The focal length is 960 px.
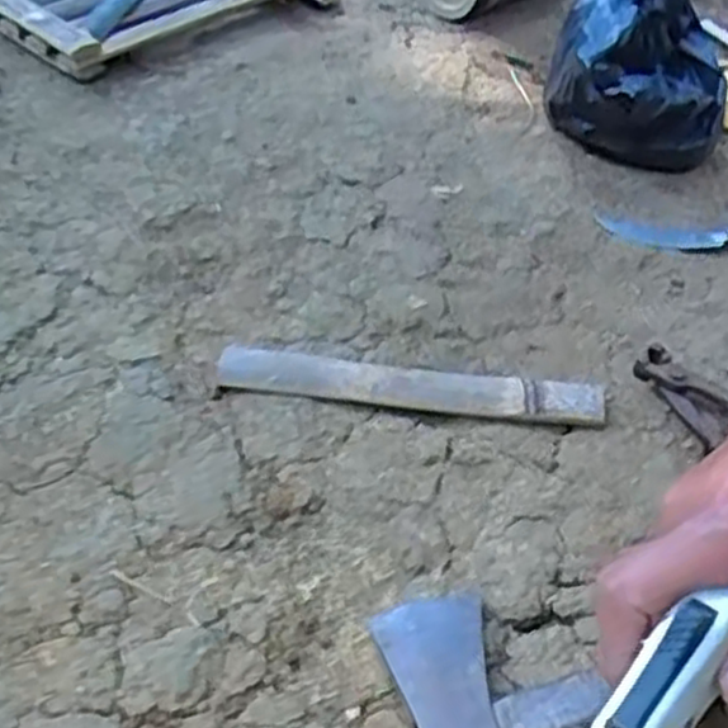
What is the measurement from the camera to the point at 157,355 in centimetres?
70.7

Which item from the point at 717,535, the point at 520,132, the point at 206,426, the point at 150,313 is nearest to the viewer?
the point at 717,535

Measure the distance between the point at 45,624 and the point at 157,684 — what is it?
0.269 ft

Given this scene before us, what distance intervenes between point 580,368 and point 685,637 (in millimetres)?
414

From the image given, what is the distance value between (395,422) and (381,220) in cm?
23.0

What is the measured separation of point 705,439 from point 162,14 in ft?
2.456

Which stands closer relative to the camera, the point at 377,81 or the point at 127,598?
the point at 127,598

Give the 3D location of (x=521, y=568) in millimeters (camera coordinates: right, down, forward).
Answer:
(97, 125, 584)

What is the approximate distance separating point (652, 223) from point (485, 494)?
1.167 ft

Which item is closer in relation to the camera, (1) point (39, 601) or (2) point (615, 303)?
(1) point (39, 601)

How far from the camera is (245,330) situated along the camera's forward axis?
2.403 ft

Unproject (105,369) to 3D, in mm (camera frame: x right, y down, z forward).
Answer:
(-186, 4, 693)

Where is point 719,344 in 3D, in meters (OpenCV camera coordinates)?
(0.275, -0.015, 0.736)

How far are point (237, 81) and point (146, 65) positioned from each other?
10.0 centimetres

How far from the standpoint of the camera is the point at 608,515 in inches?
24.42

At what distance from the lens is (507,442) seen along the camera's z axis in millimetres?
662

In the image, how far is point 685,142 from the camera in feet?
2.943

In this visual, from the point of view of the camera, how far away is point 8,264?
2.539ft

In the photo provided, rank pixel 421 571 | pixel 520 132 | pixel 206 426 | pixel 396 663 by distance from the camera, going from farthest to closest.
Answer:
pixel 520 132 > pixel 206 426 > pixel 421 571 > pixel 396 663

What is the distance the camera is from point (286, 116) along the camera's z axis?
0.944 m

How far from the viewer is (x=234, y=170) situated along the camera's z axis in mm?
876

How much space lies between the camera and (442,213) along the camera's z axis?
0.840m
